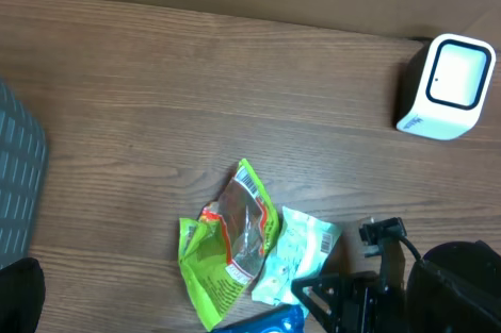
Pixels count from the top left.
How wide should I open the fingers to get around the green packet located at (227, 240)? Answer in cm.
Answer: 14.4 centimeters.
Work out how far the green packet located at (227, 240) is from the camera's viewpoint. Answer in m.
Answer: 0.407 meters.
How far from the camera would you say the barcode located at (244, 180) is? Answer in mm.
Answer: 428 millimeters.
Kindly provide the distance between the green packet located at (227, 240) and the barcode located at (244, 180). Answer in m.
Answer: 0.076 meters.
